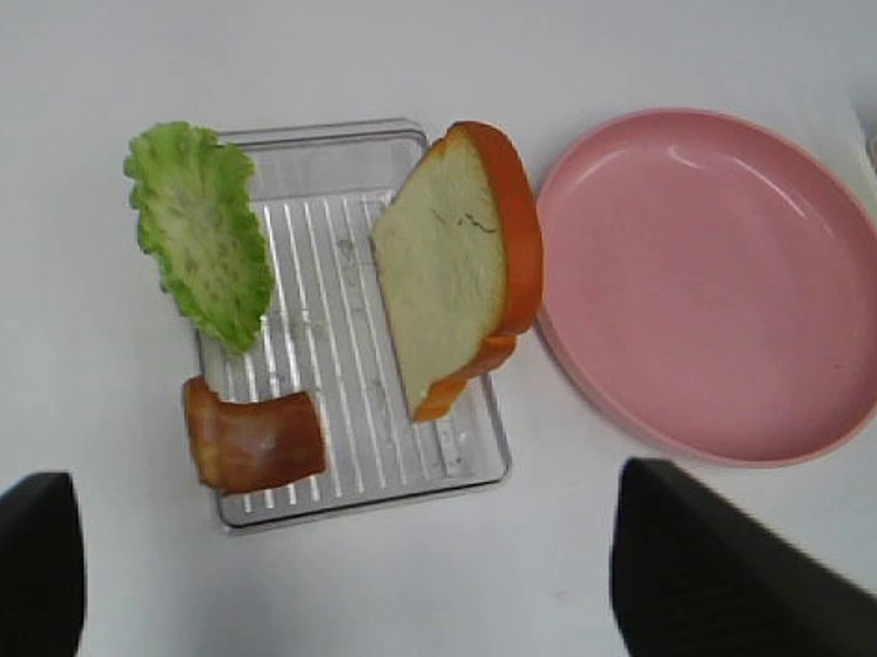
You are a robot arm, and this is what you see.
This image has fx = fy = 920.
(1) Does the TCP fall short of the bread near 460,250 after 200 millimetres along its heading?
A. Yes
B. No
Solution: A
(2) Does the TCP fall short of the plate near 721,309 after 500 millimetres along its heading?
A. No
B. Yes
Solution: A
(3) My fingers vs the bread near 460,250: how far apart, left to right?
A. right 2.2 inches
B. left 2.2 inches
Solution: A
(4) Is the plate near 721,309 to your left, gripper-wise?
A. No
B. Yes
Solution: A
